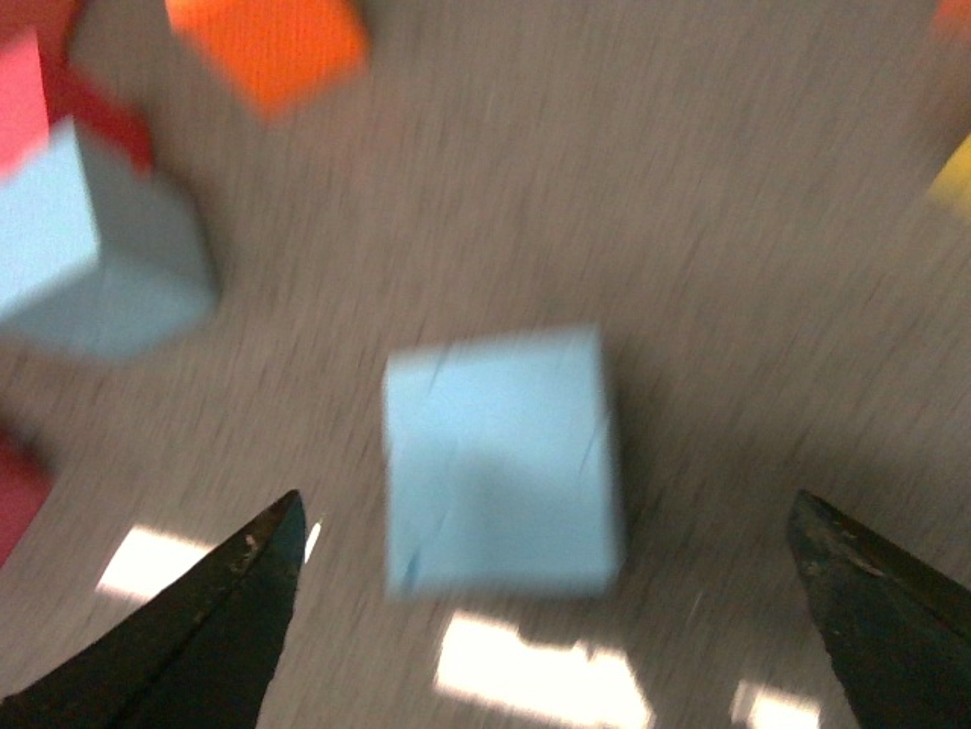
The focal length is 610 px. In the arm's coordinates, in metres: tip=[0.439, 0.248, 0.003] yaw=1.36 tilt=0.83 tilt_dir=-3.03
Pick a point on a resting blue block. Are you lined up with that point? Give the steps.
Resting blue block: pixel (504, 500)
Spot straight below the gripper: (567, 511)
Offset right in the image ≈ -0.014 m
Offset up in the image ≈ 0.002 m
Image right, in the arm's axes = (cos(yaw), sin(yaw)) = (cos(1.36), sin(1.36)) = (0.209, 0.978)
Image up, in the arm's axes = (-sin(yaw), cos(yaw)) = (-0.978, 0.209)
Move = offset right · image right + offset up · image up = -0.014 · (0.209, 0.978) + 0.002 · (-0.978, 0.209) = (-0.005, -0.013) m
Goal = tip + move = (0.439, 0.248) + (-0.005, -0.013) = (0.434, 0.235) m
Distance to move = √((-0.005)² + (-0.013)²) = 0.014 m
Lined up (within 0.02 m)? 0.014 < 0.02, so yes
